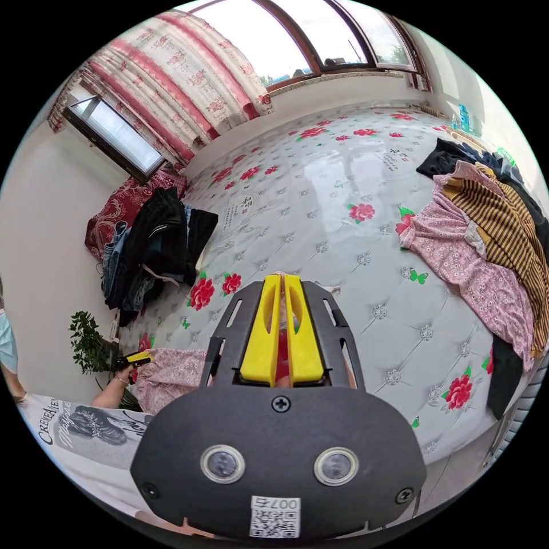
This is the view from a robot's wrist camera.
Point <302, 222> and point <169, 322> differ in depth, and the closer of them is point <302, 222>.
Compared with point <365, 223>, point <139, 285> is farther from the lens by 27.4 cm.
Comparing point <142, 343> and point <217, 402>, the more distant object is point <142, 343>.
The image puts point <203, 205> at a depth of 104.0 cm.
